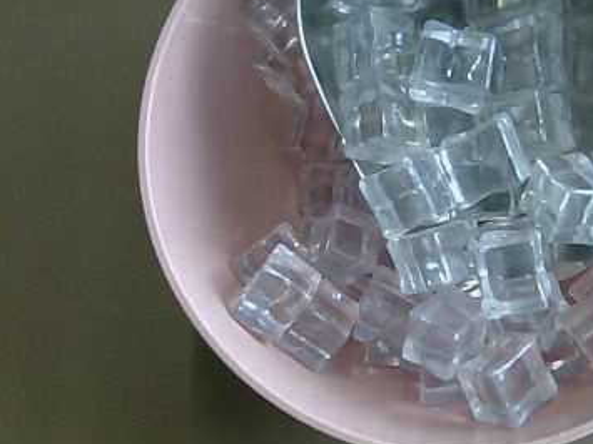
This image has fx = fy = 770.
- How far is point <400, 371> away from point <471, 162> (inches)?
- 3.8 inches
- what is distance of point <129, 231> to the camera
Answer in inches.
- 14.2 inches
- What distance is there between point <306, 111> and point <154, 267> (inches)?
- 4.0 inches
- How far does the camera sit from point <471, 162> (inches)?
- 9.8 inches
